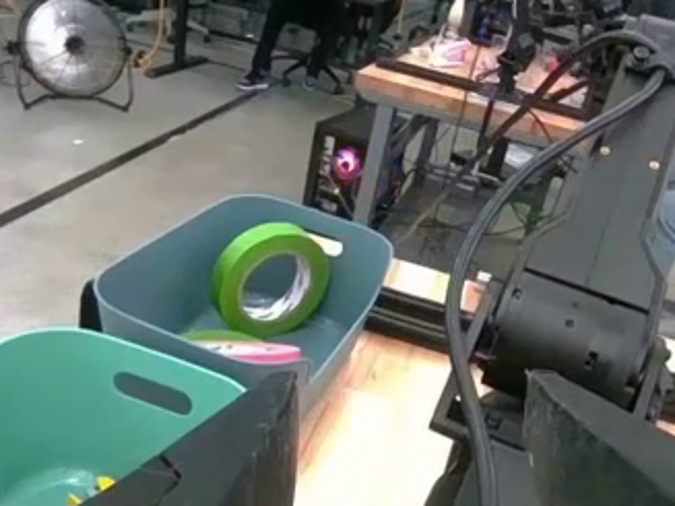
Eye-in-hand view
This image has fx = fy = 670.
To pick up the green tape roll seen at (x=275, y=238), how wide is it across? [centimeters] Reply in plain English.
11.6 cm or so.

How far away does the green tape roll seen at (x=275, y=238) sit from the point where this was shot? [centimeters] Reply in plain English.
63.5 cm from the camera.

